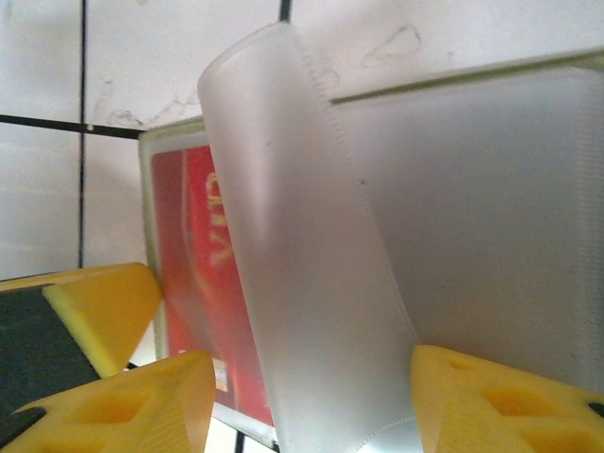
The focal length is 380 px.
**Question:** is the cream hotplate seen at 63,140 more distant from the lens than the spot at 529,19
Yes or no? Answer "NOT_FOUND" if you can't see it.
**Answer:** NOT_FOUND

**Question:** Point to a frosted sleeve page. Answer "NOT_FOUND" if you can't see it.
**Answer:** 303,236

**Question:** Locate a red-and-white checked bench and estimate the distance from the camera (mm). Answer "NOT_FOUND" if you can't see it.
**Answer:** NOT_FOUND

